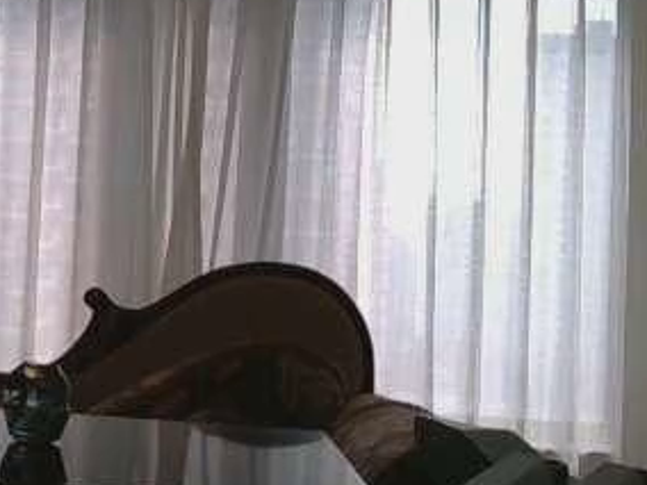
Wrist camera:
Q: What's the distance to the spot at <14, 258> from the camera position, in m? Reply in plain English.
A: Looks like 3.07 m.
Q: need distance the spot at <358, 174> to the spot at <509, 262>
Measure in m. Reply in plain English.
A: Estimated: 0.62 m.
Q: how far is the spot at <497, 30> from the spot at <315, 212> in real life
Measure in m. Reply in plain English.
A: Best guess: 0.94 m.
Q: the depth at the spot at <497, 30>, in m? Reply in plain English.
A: It's roughly 3.38 m from the lens.
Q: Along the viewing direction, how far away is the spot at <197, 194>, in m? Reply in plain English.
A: Roughly 3.16 m.
